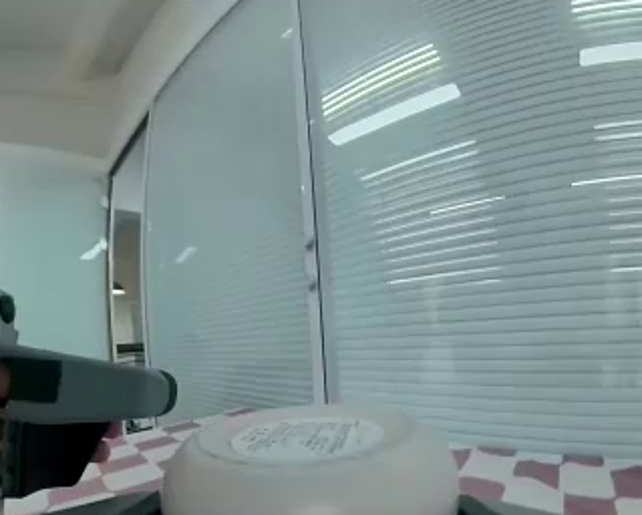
The point at x=143, y=182 vs the point at x=337, y=117: is the first one nearer the camera?
[a] No
[b] Yes
a

Report the depth value at the point at x=222, y=103.
[a] 1200 mm
[b] 2162 mm
[c] 666 mm
[d] 370 mm
a

If I'm looking through this camera, how far away is the point at x=119, y=479?
[a] 360 mm
[b] 2365 mm
[c] 674 mm
[d] 1263 mm
a

Okay, the point at x=79, y=292 versus the point at x=194, y=385: which one's closer to the camera?
[a] the point at x=194, y=385
[b] the point at x=79, y=292
a

How much distance lies between the point at x=222, y=103 and the point at x=119, y=479, point to point?
[a] 1288 mm
[b] 2700 mm
[c] 5662 mm
a

What distance is the point at x=496, y=312 from the camera at?
[a] 3365 mm
[b] 933 mm
[c] 1772 mm
[d] 491 mm
d

dist the point at x=496, y=312 to the point at x=194, y=385?
[a] 210 mm
[b] 365 mm
[c] 1102 mm
[d] 635 mm
c

Could you tell me how far apart the point at x=337, y=117 and the point at x=143, y=182 really are?
[a] 324 mm
[b] 679 mm
[c] 1424 mm
[d] 154 mm
c

